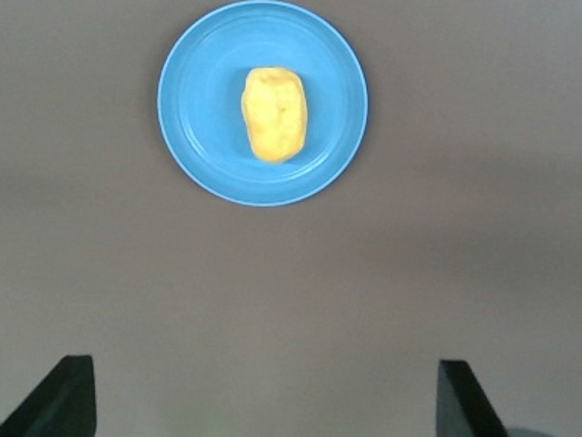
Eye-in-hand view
- The plate at (193, 107) or the potato: which is more compact in the real world?
A. the plate
B. the potato
- B. the potato
- the spot where the potato at (275, 113) is: what camera-relative move (left/right, up/down, forward/back) gets the plate at (193, 107) there?
A. right 82 millimetres; down 9 millimetres; back 38 millimetres
B. left 82 millimetres; down 9 millimetres; back 38 millimetres
- A. right 82 millimetres; down 9 millimetres; back 38 millimetres
